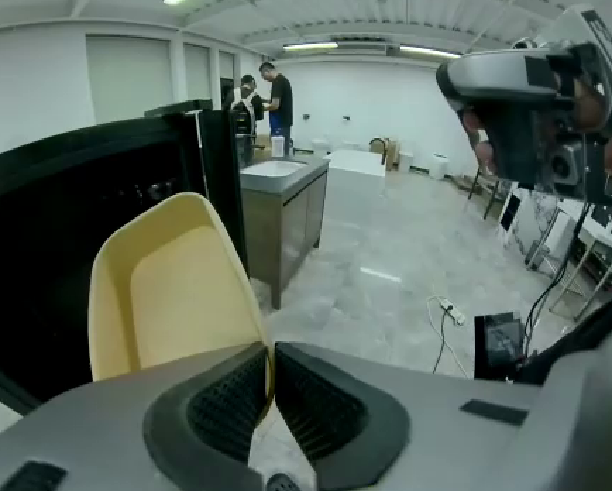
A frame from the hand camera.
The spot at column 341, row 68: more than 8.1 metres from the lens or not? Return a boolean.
false
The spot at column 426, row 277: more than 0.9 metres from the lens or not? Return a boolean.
true
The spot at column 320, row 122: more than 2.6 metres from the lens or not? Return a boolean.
true
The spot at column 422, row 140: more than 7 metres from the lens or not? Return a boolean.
false
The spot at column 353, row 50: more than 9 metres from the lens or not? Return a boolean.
false
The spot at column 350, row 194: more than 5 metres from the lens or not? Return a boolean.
false
